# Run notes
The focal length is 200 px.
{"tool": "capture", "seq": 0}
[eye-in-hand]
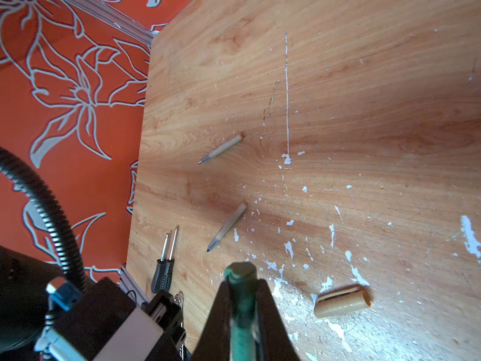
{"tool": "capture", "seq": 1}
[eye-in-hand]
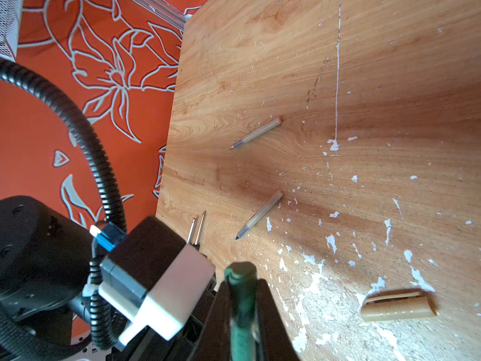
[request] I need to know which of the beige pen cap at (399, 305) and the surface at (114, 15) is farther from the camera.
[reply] It would be the surface at (114, 15).
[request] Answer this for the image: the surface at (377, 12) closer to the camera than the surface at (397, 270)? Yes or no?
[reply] No
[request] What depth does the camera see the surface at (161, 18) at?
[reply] Around 65.2cm.
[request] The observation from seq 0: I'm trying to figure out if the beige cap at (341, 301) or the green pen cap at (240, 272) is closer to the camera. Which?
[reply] The green pen cap, it seems.
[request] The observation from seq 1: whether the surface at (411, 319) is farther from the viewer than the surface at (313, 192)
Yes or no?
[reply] No
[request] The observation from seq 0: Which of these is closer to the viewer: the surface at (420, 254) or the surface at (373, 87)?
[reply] The closer one is the surface at (420, 254).
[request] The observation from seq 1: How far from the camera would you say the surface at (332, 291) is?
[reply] Estimated at 23.0cm.
